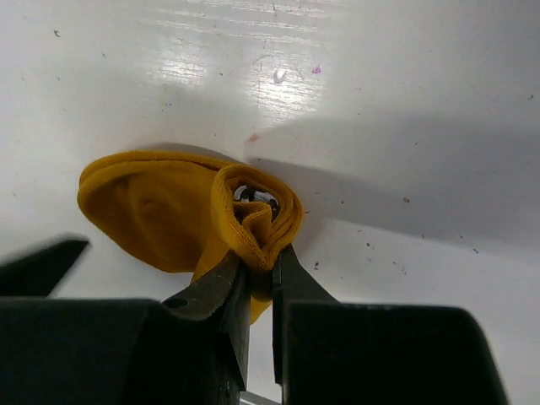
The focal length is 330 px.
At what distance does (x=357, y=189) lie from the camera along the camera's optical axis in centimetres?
15.0

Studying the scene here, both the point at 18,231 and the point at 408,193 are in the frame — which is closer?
the point at 408,193

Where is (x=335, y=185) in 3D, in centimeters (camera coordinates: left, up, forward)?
(-2.7, 0.7, 15.2)

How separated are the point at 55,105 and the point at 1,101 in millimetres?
40

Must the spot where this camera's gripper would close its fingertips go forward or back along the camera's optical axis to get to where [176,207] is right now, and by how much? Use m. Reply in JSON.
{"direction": "forward", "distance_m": 0.030}

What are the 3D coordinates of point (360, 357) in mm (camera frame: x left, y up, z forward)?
(-8, -14, 30)

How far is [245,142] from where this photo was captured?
0.505 feet

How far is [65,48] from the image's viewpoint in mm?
156

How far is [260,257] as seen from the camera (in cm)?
11.6

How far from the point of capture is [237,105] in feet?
0.475

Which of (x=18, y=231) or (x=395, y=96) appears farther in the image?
(x=18, y=231)

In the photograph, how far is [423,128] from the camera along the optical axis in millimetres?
126

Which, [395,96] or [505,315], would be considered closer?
[395,96]

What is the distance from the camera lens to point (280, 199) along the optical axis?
0.155 metres

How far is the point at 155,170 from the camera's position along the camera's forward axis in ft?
0.554

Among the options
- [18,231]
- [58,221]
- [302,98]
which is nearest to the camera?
[302,98]

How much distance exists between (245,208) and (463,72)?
0.095 m

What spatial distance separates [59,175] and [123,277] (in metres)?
0.090

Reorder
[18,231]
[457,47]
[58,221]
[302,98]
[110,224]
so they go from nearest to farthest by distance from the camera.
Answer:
[457,47] < [302,98] < [110,224] < [58,221] < [18,231]

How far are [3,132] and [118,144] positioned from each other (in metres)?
0.088

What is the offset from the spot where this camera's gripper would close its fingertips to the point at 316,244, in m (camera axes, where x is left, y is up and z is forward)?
(-0.026, -0.004, 0.026)

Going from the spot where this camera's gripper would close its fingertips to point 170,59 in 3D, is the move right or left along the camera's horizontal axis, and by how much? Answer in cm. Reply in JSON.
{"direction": "left", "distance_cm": 4.1}

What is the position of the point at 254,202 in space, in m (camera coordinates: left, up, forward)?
(0.010, -0.001, 0.144)

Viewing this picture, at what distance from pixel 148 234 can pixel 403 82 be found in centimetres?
15.4

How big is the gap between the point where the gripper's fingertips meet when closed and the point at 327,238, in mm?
38

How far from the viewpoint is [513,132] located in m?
0.117

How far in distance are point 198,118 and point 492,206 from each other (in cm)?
13.3
